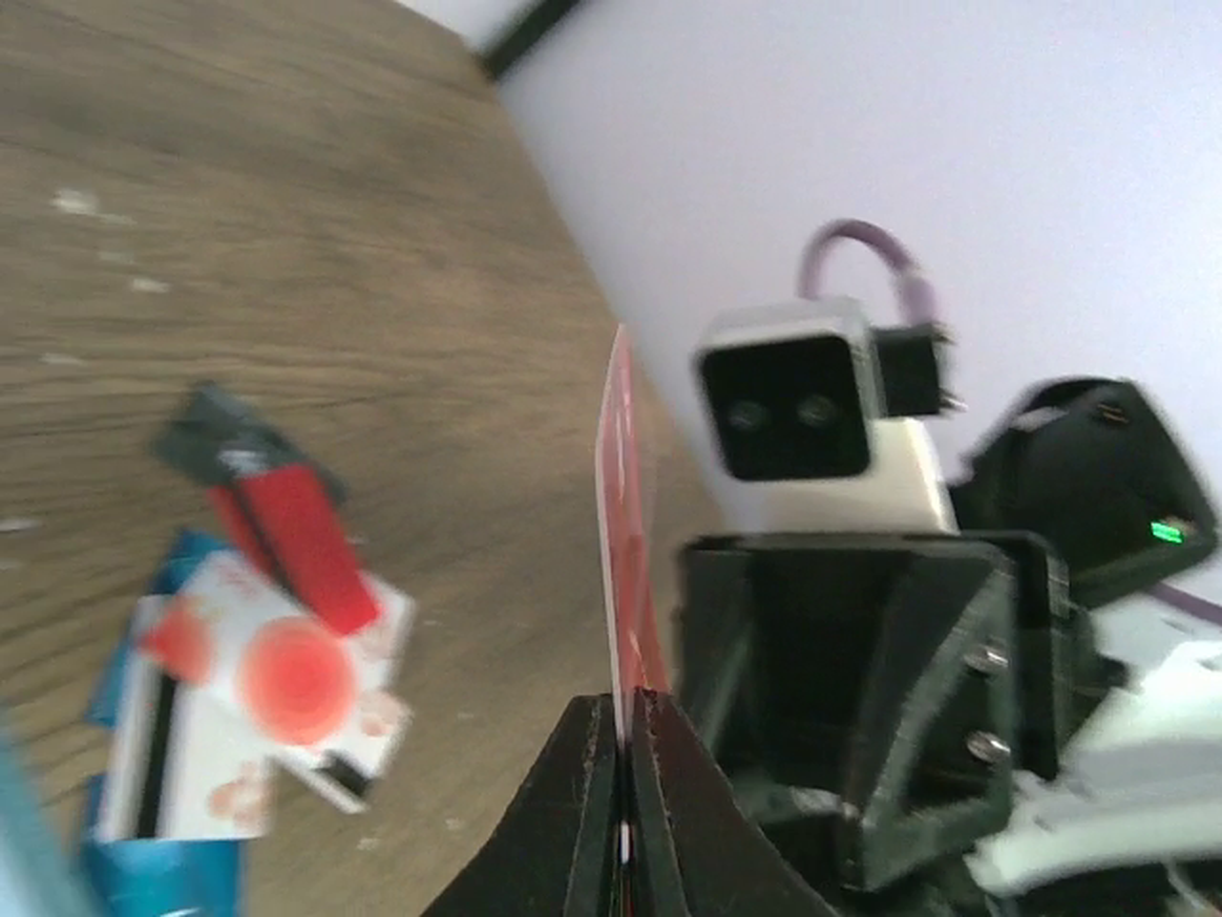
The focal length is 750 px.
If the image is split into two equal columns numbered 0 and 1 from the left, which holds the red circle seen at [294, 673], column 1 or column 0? column 0
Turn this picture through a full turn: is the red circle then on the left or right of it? left
